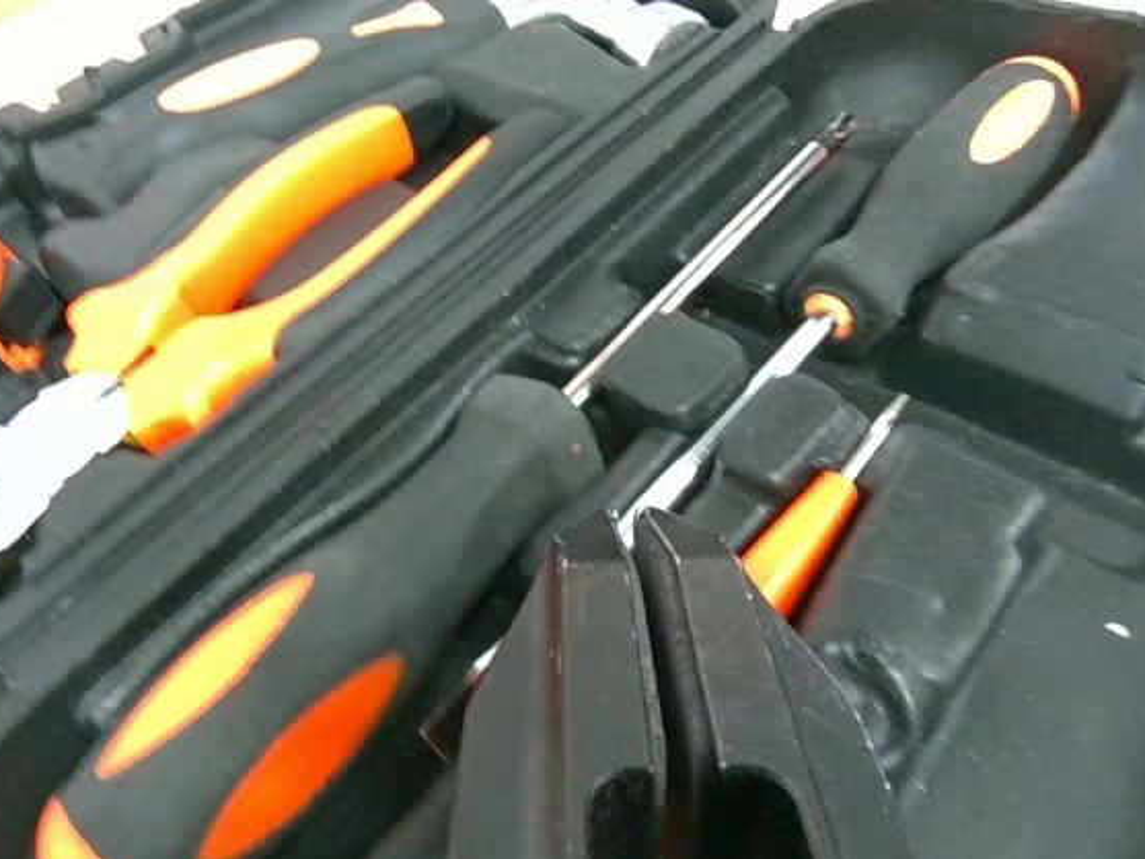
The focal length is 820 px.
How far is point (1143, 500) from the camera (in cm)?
12.4
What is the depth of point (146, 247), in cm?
15.4
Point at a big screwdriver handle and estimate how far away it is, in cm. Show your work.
Location: (965, 173)
Endpoints: (899, 155), (980, 240)
Apparent span = √((980 - 899)² + (240 - 155)²) = 117 px
Physical span ≈ 2.2 cm
Depth = focal length × physical span / apparent span = 820 × 2.2 / 117 = 15.4 cm
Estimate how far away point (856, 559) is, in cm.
10.9
